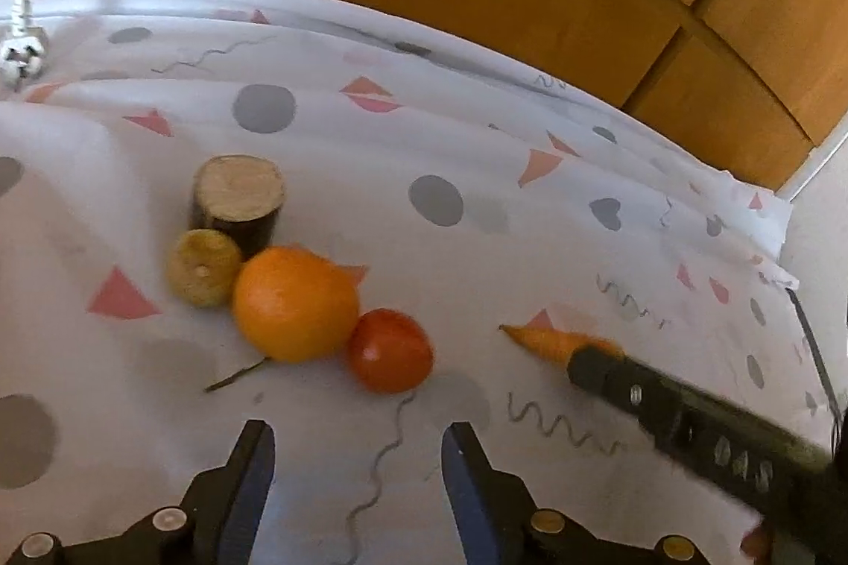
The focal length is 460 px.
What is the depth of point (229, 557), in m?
0.074
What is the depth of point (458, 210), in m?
0.233
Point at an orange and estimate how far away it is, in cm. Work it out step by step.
Pixel: (295, 304)
Edges: (237, 279), (350, 334)
Size in pixels = sqrt((350 - 237)^2 + (334 - 279)^2) = 126 px
True size ≈ 4.0 cm
Distance = focal length * true size / size in pixels = 460 * 4.0 / 126 = 14.6 cm
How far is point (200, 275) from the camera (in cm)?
14.3
